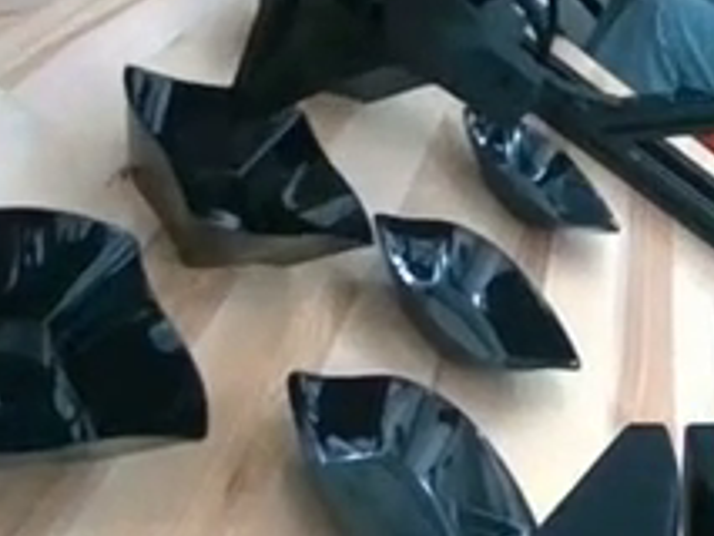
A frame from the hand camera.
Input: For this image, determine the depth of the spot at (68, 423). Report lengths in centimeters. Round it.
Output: 33
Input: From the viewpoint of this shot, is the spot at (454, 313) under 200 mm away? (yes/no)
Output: No.
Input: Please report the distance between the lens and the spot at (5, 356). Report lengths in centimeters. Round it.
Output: 35
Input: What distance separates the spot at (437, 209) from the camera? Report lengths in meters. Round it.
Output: 0.56
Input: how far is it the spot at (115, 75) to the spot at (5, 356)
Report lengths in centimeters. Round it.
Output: 18
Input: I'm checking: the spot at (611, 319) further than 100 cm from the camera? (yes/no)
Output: No.
